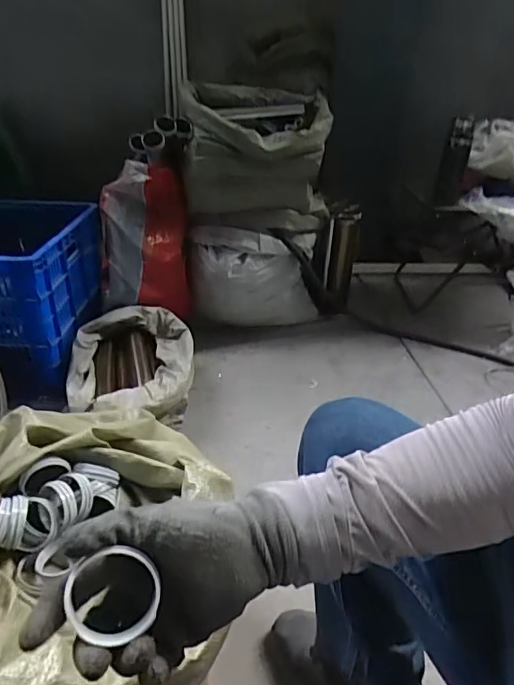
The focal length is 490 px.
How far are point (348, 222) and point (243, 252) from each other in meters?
0.366

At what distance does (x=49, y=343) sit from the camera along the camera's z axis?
1255 millimetres

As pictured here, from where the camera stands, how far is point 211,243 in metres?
1.445

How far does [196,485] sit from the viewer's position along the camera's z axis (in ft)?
1.957

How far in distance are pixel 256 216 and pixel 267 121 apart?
300 mm

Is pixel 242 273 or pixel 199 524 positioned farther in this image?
pixel 242 273

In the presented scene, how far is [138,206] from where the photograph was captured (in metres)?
1.459

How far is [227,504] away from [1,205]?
1.372 meters

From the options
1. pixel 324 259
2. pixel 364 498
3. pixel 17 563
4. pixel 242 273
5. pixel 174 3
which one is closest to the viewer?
pixel 364 498

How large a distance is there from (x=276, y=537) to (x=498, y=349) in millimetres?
1444

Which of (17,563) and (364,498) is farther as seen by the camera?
(17,563)

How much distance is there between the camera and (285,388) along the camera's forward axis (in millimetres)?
1507

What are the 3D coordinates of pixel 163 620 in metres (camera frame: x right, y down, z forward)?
(-0.064, 0.190, 0.335)

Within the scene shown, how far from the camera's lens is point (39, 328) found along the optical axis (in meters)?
1.230

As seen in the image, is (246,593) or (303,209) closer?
(246,593)

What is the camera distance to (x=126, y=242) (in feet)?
4.920

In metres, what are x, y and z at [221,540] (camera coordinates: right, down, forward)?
(-0.024, 0.133, 0.330)

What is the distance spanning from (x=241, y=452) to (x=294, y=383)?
0.263 m

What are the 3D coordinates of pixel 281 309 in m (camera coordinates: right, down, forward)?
(0.079, -0.104, 1.561)

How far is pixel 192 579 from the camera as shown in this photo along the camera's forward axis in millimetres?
332

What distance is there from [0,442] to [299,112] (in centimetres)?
123.7

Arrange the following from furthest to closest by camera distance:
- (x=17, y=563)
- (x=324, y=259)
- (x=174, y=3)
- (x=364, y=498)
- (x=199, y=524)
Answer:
1. (x=174, y=3)
2. (x=324, y=259)
3. (x=17, y=563)
4. (x=364, y=498)
5. (x=199, y=524)

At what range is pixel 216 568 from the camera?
0.333 m
